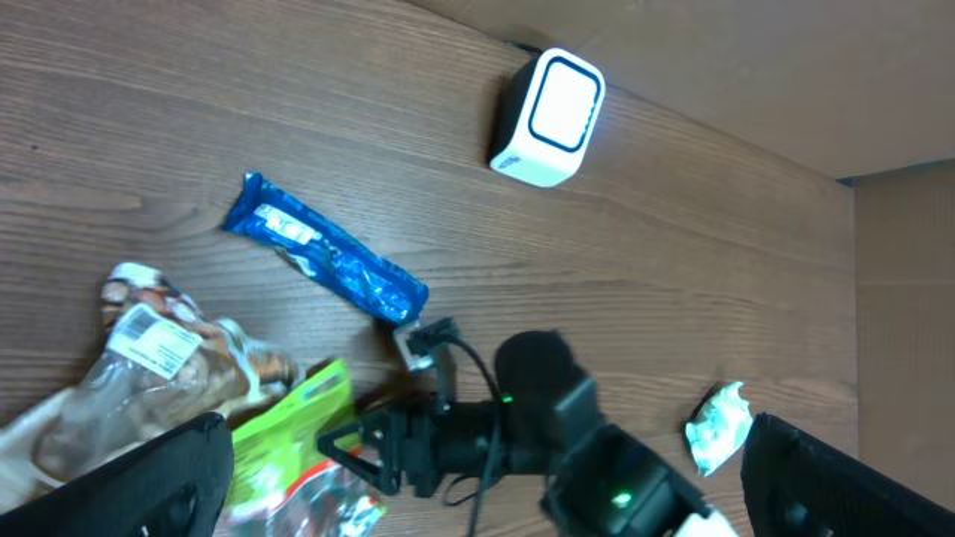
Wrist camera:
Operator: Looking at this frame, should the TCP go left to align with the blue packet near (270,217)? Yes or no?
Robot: yes
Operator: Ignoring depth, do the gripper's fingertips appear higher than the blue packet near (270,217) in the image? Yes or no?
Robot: no
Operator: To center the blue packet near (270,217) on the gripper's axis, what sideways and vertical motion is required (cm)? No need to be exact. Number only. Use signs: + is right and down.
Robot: -17, 6
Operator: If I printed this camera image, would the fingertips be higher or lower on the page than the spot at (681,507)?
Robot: higher
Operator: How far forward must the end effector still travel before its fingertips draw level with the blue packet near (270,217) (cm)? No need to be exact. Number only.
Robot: 30
